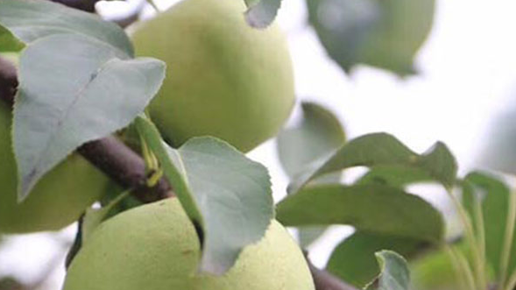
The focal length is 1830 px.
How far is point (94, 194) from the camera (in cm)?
61.3
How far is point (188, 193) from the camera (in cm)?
48.8
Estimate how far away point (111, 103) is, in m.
0.506
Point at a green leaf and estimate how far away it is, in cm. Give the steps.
Location: (364, 210)
Opposite edges: (279, 201), (442, 219)
Span in pixels = √((442 − 279)² + (219 − 201)²) = 164 px
True span ≈ 6.0 cm
Distance = focal length × true span ÷ span in pixels = 1830 × 6.0 ÷ 164 = 67.0 cm
